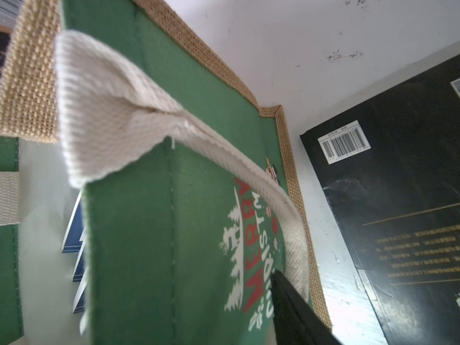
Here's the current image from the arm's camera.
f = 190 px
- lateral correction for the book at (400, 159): right
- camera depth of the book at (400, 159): 17.6 cm
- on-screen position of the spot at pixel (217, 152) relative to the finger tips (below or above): above
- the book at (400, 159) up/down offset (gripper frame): up by 1.7 cm
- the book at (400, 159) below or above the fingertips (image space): above
